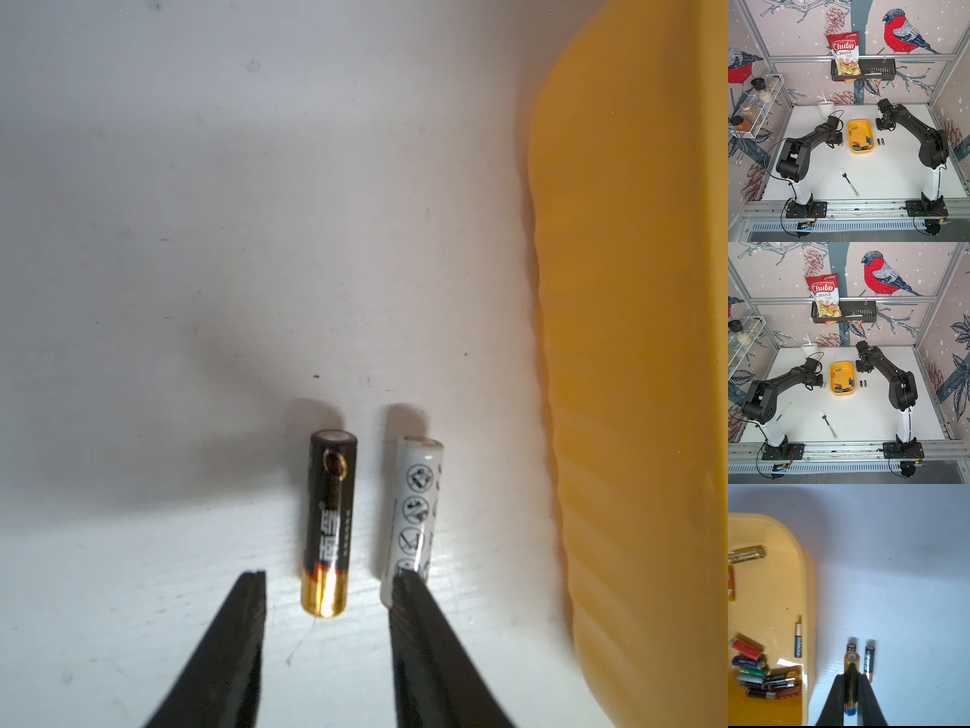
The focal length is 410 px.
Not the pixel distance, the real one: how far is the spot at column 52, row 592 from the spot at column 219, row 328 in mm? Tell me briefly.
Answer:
It comes to 86 mm.
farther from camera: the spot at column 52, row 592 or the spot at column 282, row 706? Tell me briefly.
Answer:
My answer is the spot at column 282, row 706.
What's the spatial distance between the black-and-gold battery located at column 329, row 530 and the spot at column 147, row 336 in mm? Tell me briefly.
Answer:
They're about 72 mm apart.
